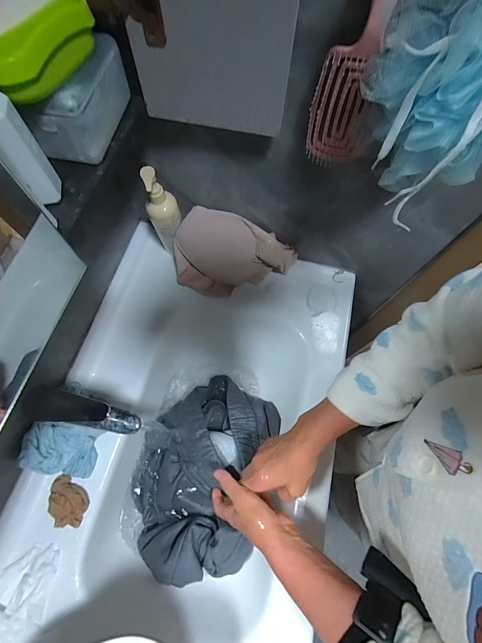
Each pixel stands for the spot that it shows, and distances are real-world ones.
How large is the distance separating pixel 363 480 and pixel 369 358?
0.24 meters

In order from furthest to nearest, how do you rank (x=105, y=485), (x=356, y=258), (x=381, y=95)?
1. (x=356, y=258)
2. (x=105, y=485)
3. (x=381, y=95)

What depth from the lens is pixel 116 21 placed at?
0.955 ft

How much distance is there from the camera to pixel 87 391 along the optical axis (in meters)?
0.51

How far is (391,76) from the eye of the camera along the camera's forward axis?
0.24 m

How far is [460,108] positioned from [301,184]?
0.802 feet

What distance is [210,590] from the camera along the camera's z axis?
1.511 ft

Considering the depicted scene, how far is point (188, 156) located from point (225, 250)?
0.17m

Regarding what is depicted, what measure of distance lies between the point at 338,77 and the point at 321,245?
0.30 m

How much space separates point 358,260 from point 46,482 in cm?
66.4

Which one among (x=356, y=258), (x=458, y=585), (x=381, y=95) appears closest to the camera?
(x=458, y=585)

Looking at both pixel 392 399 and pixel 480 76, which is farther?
pixel 392 399

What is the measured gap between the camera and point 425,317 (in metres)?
0.33

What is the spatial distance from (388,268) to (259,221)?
274 mm

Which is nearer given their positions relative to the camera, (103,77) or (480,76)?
(480,76)

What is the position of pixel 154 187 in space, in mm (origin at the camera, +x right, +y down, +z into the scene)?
(-135, -210, 465)

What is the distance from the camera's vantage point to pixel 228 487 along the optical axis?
414 mm

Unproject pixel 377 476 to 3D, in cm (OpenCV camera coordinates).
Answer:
(20.1, 22.8, 43.6)

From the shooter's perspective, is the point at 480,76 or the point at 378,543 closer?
the point at 480,76

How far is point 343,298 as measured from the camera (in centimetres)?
59.7

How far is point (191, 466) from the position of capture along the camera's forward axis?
509 millimetres

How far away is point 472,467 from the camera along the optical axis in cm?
20.4

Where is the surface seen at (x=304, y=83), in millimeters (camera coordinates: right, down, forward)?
(69, -261, 325)
